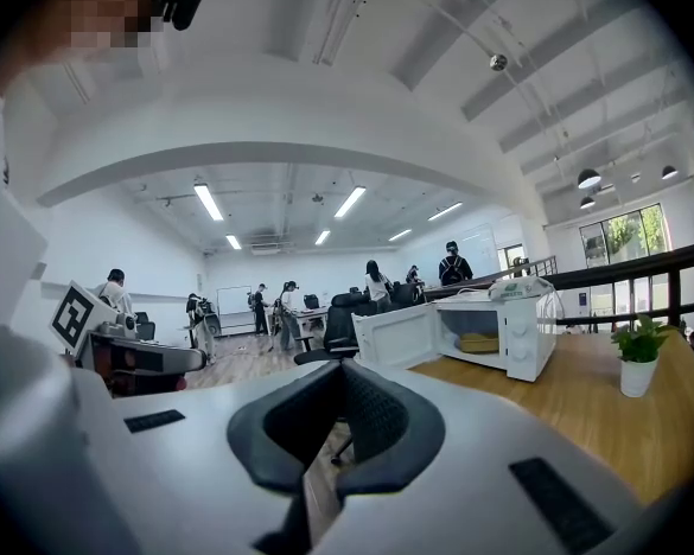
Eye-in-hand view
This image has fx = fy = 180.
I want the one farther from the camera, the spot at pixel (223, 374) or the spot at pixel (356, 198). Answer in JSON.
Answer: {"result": "spot at pixel (356, 198)"}
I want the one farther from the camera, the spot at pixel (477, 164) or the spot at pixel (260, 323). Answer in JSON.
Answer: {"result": "spot at pixel (260, 323)"}
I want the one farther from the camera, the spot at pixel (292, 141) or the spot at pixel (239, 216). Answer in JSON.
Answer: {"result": "spot at pixel (239, 216)"}
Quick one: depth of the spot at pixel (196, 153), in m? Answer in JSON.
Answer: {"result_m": 0.84}
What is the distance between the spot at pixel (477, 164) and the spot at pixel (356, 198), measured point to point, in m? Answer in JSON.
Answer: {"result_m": 2.17}
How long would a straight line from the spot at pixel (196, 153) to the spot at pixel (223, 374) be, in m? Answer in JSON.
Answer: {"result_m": 3.16}
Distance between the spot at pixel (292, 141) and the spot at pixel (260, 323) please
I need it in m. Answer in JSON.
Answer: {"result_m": 5.53}
